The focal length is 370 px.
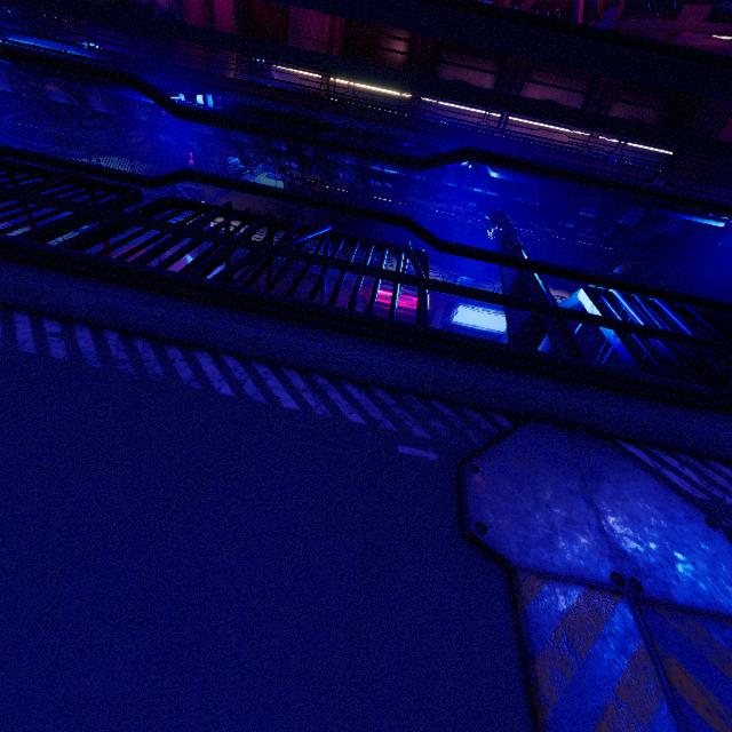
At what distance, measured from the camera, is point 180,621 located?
97 centimetres

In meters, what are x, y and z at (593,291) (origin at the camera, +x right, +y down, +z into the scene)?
(2.44, -0.81, 3.94)

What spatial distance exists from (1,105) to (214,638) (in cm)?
2154

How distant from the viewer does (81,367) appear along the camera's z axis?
1599 millimetres

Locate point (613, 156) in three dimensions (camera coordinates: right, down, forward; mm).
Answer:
(14134, -11979, 20891)

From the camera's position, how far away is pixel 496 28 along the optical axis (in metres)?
1.12

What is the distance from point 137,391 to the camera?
5.08 ft

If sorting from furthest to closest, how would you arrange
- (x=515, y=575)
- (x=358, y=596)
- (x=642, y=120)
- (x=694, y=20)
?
1. (x=642, y=120)
2. (x=694, y=20)
3. (x=515, y=575)
4. (x=358, y=596)

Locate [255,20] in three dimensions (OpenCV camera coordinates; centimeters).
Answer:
(-902, -2827, 2991)

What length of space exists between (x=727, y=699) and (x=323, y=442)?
1.42 meters

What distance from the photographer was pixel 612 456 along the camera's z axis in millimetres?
1681

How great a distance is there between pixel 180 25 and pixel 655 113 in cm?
2835

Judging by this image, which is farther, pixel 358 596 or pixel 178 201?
pixel 178 201

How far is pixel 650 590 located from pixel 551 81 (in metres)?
26.5

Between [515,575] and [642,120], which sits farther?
[642,120]

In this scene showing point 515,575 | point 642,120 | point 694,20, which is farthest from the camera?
point 642,120

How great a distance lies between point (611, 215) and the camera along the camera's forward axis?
40.4ft

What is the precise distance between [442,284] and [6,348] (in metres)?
1.96

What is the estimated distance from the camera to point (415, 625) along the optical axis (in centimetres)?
106

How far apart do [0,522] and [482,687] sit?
4.76 feet

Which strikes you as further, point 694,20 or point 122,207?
point 694,20

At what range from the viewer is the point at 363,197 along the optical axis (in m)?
24.0

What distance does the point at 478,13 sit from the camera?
3.71ft
